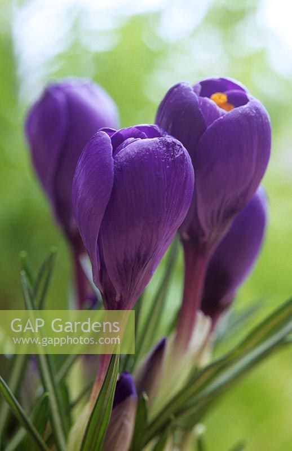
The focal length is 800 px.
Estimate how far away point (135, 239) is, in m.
0.181
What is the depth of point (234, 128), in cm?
18.9
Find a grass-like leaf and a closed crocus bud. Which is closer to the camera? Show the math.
Grass-like leaf: pixel (156, 307), depth ≈ 24.5 cm
Closed crocus bud: pixel (217, 168), depth ≈ 19.3 cm
Depths: 19.3 < 24.5
Answer: closed crocus bud
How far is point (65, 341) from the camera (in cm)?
22.7
